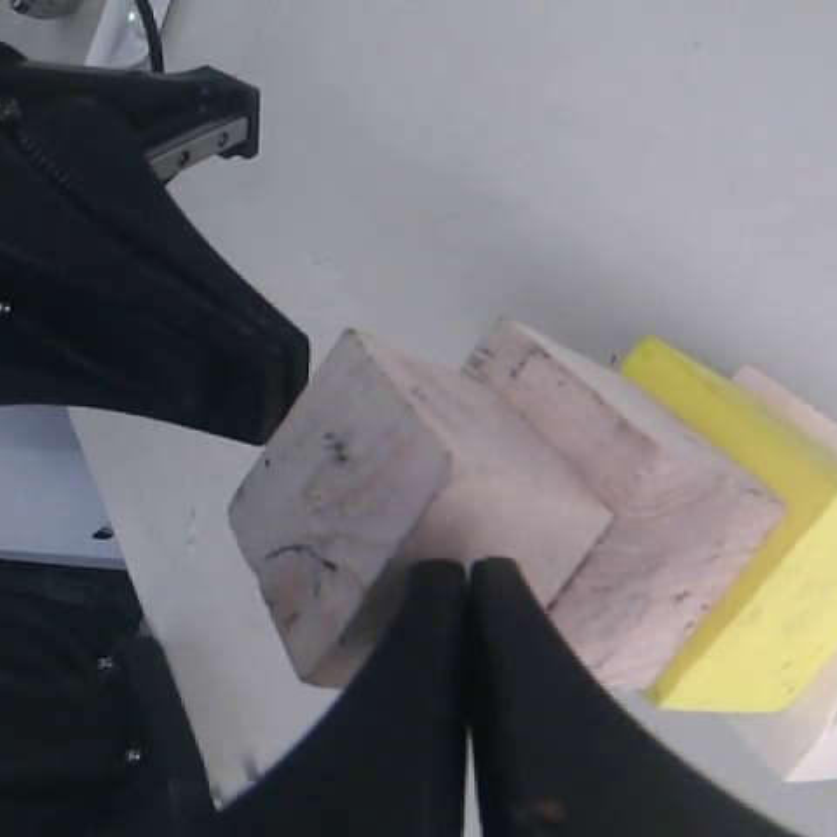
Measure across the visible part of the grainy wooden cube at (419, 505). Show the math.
Actual span ≈ 5.8 cm
Opposite edges: (297, 669), (499, 400)
Apparent span = sqrt((499 - 297)^2 + (669 - 400)^2) = 336 px
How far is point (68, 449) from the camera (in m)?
1.323
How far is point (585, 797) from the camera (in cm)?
6.5
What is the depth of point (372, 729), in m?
0.077
